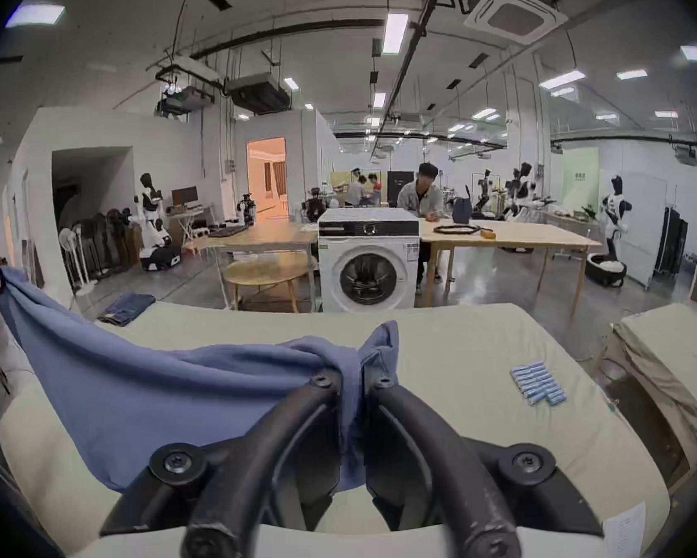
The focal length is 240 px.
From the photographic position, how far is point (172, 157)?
13.084ft

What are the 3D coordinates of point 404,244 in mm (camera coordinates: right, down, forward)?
(321, -192, 1311)

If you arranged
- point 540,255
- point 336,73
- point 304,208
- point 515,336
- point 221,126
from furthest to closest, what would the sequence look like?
point 336,73
point 221,126
point 540,255
point 304,208
point 515,336

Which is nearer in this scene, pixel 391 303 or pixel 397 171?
pixel 391 303

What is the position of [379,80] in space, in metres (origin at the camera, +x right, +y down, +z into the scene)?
(1.112, -7.185, 6.537)

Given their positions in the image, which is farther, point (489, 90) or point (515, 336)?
point (489, 90)

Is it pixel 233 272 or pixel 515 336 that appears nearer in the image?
pixel 515 336

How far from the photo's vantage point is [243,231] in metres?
1.67

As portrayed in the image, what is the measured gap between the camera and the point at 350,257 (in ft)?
4.46

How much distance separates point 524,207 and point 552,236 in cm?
233.6

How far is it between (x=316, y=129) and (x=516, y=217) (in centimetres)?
506.9

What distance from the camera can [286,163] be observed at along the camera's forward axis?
5557mm

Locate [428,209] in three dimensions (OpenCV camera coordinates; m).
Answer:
(0.791, -0.679, 2.191)

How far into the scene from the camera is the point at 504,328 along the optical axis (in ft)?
2.43

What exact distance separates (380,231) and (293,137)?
546.2cm

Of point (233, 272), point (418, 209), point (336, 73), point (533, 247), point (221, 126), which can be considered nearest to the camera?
point (533, 247)

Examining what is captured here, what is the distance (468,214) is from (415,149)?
6766 millimetres

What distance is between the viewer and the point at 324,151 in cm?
627.7

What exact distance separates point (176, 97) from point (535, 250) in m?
8.01

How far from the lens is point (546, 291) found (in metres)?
2.11

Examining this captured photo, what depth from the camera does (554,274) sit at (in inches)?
99.93

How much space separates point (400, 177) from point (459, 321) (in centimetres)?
739.4

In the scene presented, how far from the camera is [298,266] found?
1817 millimetres
